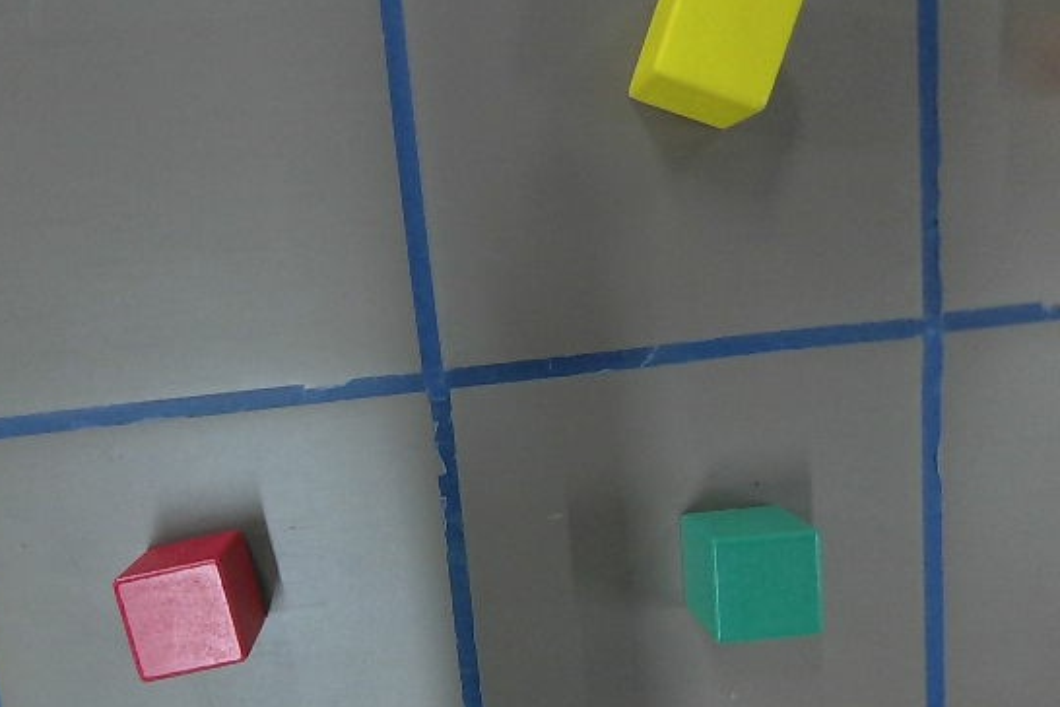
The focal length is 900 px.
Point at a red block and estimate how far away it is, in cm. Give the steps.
Position in the image: (191, 597)
Edges: (125, 621), (258, 590)
Apparent size = sqrt((258 - 125)**2 + (621 - 590)**2) = 137 px
Actual size ~ 6.2 cm
Distance from the camera = focal length * actual size / apparent size = 900 * 6.2 / 137 = 40.7 cm
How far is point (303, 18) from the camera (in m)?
0.403
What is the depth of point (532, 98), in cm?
41.2
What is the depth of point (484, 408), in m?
0.435
